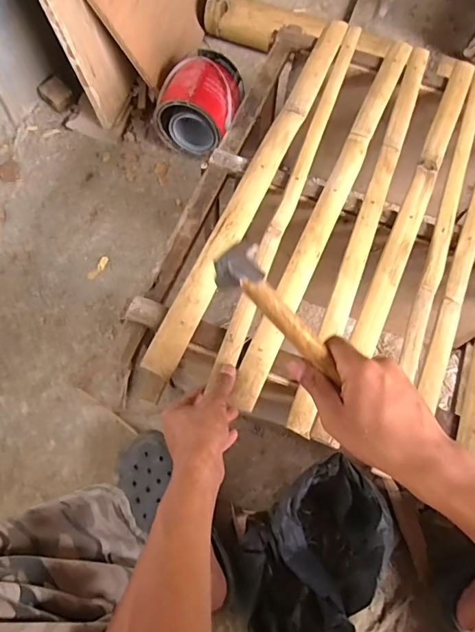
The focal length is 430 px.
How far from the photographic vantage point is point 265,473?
0.73 meters

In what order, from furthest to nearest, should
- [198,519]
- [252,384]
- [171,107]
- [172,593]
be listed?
[171,107]
[252,384]
[198,519]
[172,593]

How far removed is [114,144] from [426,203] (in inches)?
27.29

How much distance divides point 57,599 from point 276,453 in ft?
1.57

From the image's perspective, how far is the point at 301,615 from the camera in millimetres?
598

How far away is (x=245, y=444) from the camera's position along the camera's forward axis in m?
0.75

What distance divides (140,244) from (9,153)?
37.7 centimetres

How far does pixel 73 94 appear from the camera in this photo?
3.326ft

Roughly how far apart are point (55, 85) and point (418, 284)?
36.72 inches

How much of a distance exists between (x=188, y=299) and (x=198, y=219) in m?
0.14

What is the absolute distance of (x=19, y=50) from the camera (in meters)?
0.91

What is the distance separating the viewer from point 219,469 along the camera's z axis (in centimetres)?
41.6

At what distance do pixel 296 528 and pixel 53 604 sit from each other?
1.392ft

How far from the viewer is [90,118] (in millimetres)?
991

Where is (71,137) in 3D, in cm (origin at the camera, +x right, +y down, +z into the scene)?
(-37.3, -40.2, 97.6)

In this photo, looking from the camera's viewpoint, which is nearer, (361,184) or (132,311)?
(132,311)

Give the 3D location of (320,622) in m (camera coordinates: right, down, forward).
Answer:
(0.113, 0.418, 0.592)

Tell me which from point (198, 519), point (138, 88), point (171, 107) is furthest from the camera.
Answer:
point (138, 88)

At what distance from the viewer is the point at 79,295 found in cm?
84.7

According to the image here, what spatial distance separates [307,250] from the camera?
0.57m

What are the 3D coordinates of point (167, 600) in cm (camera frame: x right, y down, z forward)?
(-4.6, 18.9, 28.8)

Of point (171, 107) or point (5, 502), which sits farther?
point (171, 107)

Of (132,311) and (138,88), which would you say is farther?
(138,88)
